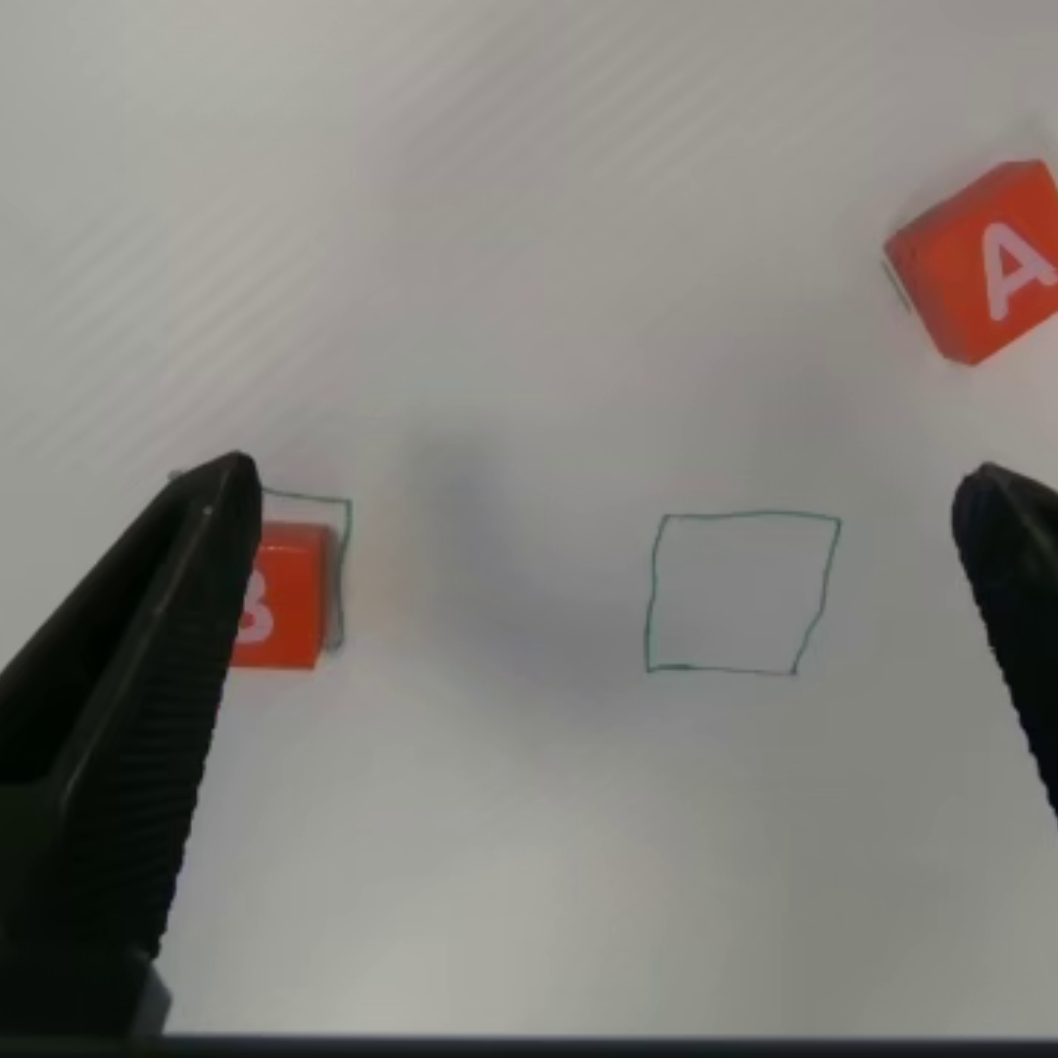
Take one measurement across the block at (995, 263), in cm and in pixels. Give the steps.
True size ≈ 3.0 cm
Endpoints: (953, 198), (1035, 324)
Size in the image = √((1035 - 953)² + (324 - 198)²) = 150 px
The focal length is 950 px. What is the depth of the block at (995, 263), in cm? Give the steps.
Distance from the camera = focal length × true size / size in the image = 950 × 3.0 / 150 = 19.0 cm
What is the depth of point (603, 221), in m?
0.20
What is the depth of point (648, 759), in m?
0.23
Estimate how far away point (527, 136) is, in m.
0.19
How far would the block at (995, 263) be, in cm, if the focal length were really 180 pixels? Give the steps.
Distance from the camera = focal length × true size / size in the image = 180 × 3.0 / 150 = 3.6 cm
